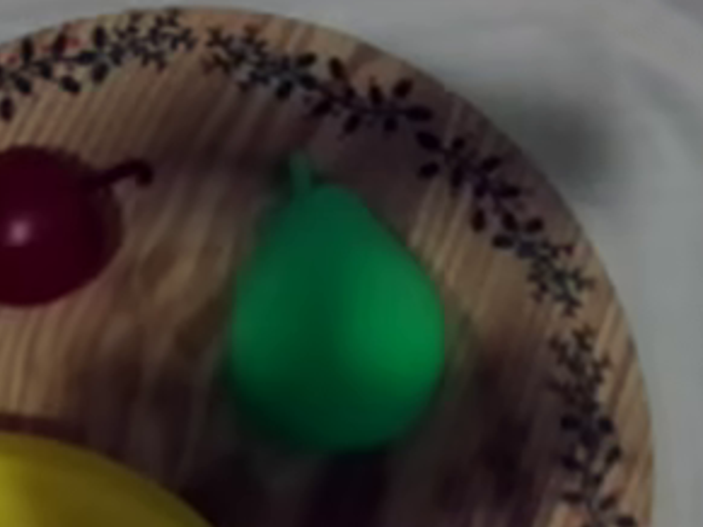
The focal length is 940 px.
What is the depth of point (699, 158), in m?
0.319
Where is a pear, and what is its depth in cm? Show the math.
Pixel: (337, 337)
Edges: (289, 440), (385, 226)
Apparent size = √((385 − 289)² + (440 − 226)²) = 235 px
True size ≈ 6.5 cm
Distance = focal length × true size / apparent size = 940 × 6.5 / 235 = 26.0 cm
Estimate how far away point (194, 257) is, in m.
0.294
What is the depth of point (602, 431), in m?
0.301
